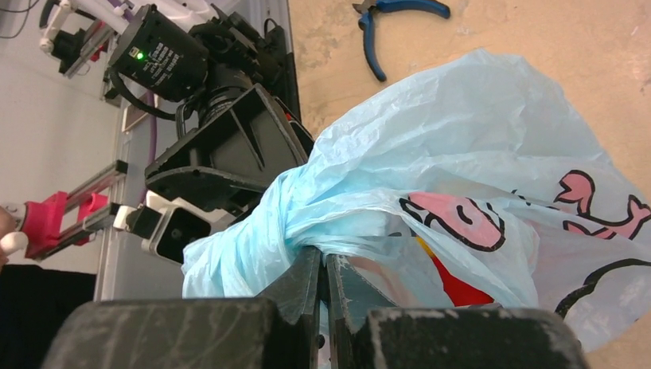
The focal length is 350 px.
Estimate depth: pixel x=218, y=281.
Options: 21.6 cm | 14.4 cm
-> 14.4 cm
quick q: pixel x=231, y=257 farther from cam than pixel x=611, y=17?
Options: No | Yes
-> No
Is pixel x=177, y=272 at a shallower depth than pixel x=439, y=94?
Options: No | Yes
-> No
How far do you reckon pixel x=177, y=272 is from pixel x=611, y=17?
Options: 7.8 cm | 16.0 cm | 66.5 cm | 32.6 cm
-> 66.5 cm
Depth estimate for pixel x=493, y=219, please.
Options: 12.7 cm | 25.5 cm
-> 12.7 cm
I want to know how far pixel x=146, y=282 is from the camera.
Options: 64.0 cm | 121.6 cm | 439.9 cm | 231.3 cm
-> 64.0 cm
